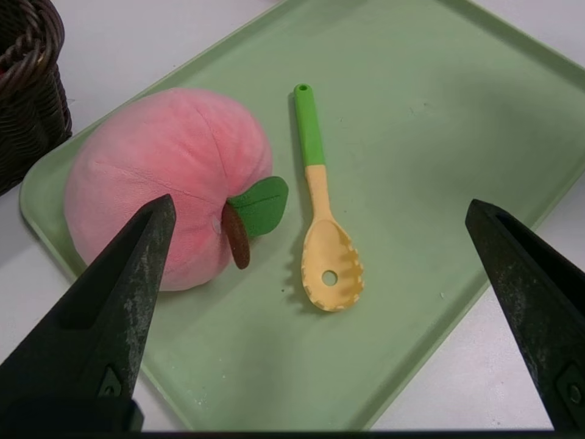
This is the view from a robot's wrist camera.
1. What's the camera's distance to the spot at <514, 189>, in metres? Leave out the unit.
0.275
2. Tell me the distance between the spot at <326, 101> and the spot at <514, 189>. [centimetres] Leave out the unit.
15.0
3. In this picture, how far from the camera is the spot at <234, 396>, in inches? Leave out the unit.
8.5
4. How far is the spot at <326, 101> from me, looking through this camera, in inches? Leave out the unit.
12.0
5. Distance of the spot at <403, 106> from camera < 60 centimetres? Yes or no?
Yes
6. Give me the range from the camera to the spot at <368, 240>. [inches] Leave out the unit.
10.1
